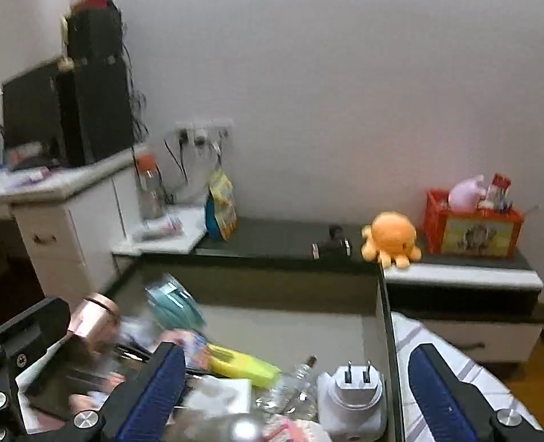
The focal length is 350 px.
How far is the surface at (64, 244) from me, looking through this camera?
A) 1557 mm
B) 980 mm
B
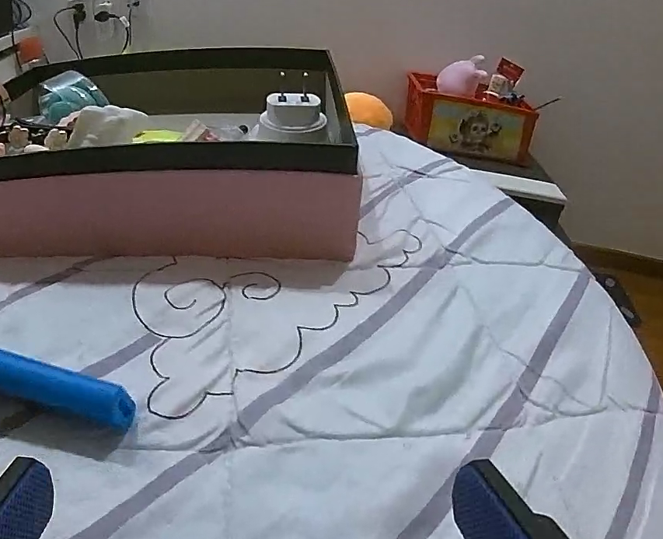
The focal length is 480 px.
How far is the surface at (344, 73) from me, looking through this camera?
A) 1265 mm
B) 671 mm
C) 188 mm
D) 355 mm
A
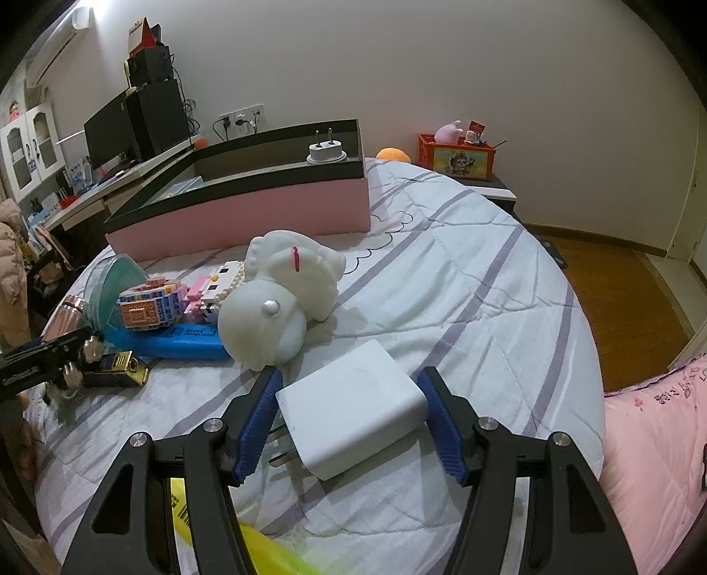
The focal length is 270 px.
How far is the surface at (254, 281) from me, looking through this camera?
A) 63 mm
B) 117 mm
B
